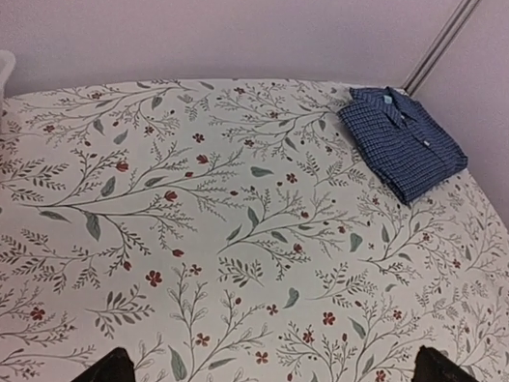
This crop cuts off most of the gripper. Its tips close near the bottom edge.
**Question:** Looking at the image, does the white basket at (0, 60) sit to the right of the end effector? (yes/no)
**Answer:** No.

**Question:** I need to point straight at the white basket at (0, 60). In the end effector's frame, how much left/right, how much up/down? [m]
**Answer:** 0.324 to the left, 0.123 up

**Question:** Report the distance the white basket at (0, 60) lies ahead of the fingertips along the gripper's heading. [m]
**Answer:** 0.254

